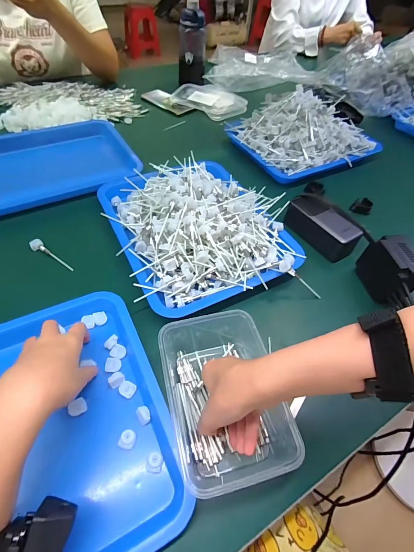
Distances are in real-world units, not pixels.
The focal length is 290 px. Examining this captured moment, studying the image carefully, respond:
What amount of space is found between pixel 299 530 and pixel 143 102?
3.394ft

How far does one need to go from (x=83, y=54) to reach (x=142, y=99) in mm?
200

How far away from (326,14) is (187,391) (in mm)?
1723

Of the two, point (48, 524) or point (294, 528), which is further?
point (294, 528)

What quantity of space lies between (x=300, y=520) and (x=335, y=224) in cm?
45.4

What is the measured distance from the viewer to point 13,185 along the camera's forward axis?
23.16 inches

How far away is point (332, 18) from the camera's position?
1.34 metres

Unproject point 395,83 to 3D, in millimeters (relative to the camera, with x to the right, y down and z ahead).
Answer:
(581, -590, 886)

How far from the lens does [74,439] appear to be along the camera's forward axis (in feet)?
1.03

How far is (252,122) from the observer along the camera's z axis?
2.298 ft

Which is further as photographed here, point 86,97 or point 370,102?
point 370,102

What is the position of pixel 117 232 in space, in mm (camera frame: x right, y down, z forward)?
(-149, -72, 479)

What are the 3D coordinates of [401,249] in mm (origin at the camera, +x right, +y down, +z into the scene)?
(281, -39, 417)

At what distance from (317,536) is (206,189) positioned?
546mm

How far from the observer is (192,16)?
81.4 cm

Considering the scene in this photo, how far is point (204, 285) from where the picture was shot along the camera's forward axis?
424 mm

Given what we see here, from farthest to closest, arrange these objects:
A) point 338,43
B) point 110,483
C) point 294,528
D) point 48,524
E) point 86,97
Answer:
1. point 338,43
2. point 86,97
3. point 294,528
4. point 110,483
5. point 48,524

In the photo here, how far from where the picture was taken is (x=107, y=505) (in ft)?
0.93

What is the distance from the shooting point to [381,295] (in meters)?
0.45

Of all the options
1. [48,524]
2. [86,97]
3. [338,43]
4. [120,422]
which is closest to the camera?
[48,524]

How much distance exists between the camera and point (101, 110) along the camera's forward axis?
789mm

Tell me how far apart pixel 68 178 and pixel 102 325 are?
0.41m

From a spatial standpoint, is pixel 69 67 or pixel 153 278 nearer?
pixel 153 278
